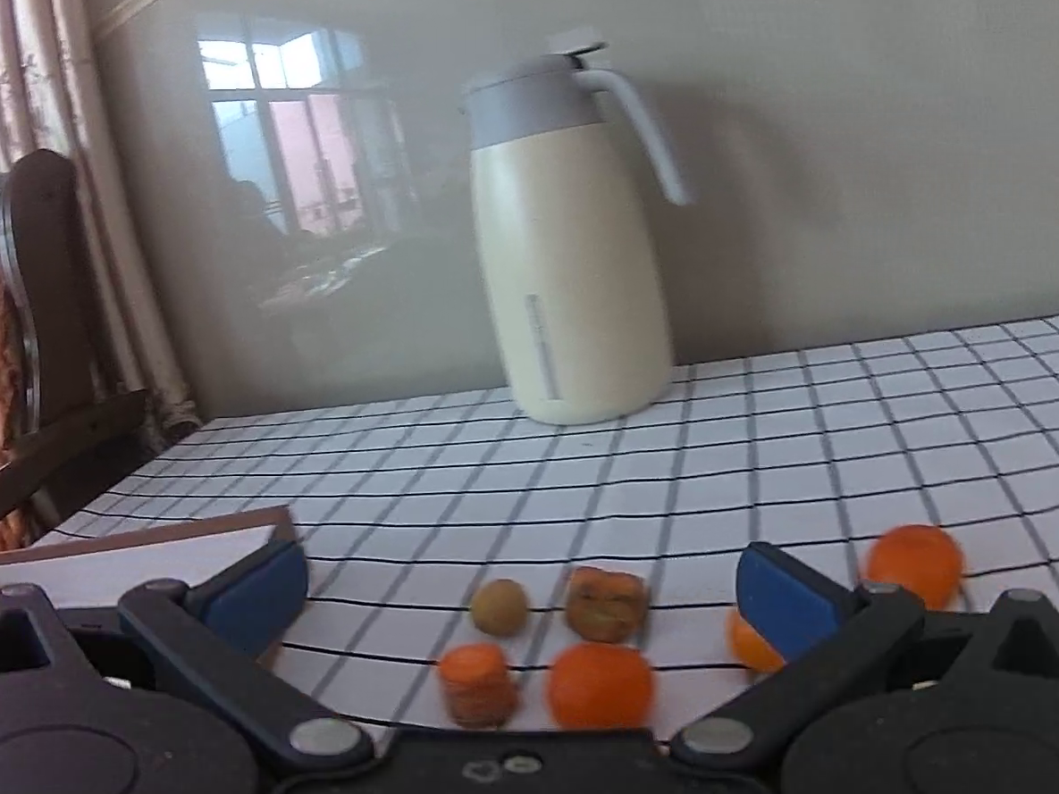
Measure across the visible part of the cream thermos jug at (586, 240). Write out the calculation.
Actual span ~ 26.9 cm
Edge pixels: (562, 55), (610, 417)
Span in the image = sqrt((610 - 562)**2 + (417 - 55)**2) = 365 px
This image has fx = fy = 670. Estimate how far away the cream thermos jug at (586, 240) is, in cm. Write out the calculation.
Depth = focal length * actual span / span in the image = 670 * 26.9 / 365 = 49.4 cm
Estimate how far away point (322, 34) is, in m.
0.593
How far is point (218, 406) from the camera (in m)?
0.807
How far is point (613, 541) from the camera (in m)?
0.349
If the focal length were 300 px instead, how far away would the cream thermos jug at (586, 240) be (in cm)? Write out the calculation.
Depth = focal length * actual span / span in the image = 300 * 26.9 / 365 = 22.1 cm
